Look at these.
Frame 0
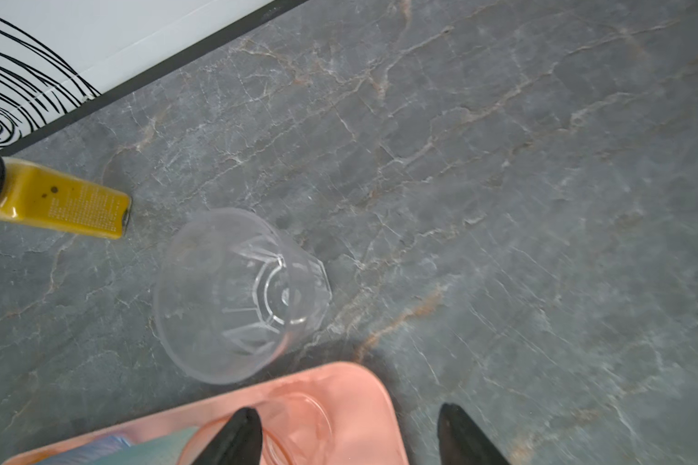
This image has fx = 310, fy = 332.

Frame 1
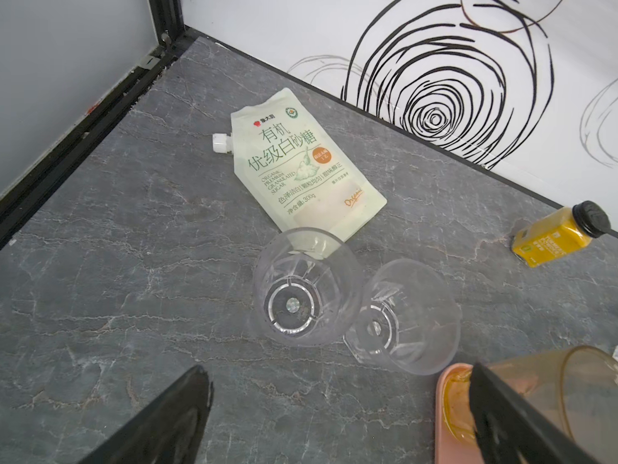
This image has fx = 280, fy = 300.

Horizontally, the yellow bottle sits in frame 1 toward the right.
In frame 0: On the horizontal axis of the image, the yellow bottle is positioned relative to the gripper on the left.
